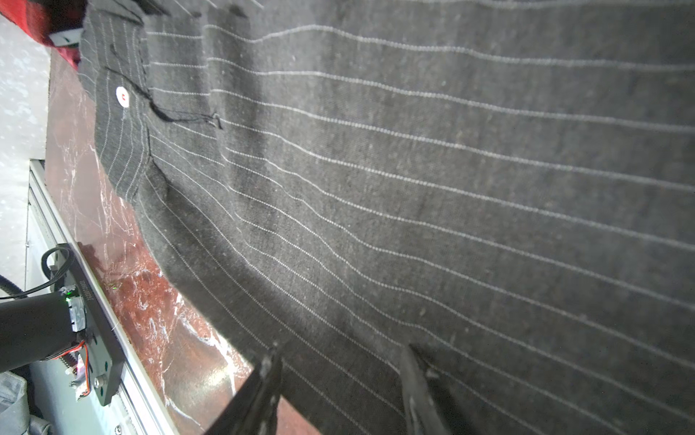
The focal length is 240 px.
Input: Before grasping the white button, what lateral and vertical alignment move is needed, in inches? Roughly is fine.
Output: left by 6 inches; up by 3 inches
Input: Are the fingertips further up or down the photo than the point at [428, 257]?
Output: down
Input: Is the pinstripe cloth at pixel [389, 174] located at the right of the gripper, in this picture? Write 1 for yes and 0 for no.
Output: 1
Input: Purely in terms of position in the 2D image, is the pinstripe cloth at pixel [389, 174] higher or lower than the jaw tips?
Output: higher
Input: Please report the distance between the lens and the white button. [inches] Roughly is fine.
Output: ~7 inches
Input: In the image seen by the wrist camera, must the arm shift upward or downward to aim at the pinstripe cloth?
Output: up
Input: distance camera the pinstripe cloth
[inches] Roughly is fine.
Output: ~3 inches
